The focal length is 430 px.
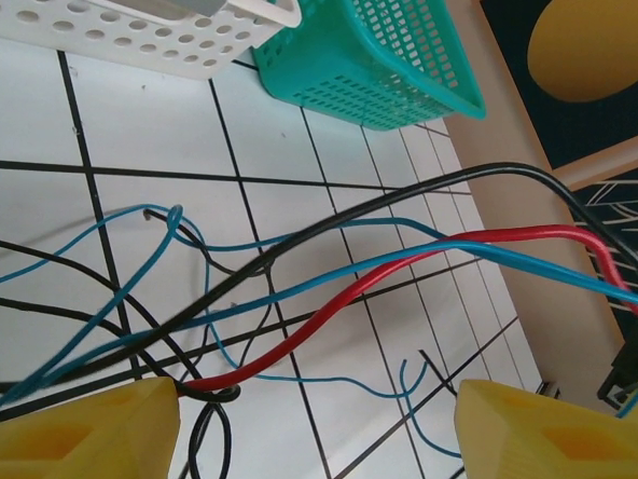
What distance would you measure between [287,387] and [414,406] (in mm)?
145

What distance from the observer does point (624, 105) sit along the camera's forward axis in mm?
612

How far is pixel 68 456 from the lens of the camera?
0.060 m

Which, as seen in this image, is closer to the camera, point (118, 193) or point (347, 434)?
point (118, 193)

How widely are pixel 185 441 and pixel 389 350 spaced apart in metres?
0.197

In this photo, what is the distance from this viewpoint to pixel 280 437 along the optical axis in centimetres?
23.8

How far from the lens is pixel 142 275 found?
208mm

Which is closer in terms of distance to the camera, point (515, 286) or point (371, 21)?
point (371, 21)

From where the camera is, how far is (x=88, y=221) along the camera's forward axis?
0.646ft

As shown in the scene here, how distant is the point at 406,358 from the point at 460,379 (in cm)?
10.0

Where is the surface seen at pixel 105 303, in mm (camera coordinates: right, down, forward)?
(-97, 29, 190)

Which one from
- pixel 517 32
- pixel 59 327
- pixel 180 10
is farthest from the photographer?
pixel 517 32

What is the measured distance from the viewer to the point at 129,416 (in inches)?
2.82

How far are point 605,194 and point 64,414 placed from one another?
734 millimetres

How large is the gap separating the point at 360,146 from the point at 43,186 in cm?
30.8

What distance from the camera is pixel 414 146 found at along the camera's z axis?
556mm

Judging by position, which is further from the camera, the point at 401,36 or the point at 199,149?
the point at 401,36

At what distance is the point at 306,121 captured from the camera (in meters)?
0.374

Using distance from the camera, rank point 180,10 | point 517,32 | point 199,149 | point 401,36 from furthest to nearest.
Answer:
point 517,32
point 401,36
point 199,149
point 180,10

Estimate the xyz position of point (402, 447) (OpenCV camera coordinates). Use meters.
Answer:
(0.063, 0.157, 0.320)

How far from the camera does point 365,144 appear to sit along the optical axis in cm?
44.8

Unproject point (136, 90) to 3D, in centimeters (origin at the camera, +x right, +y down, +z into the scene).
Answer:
(-10.6, -8.6, 24.4)

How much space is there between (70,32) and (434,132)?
1.747 feet
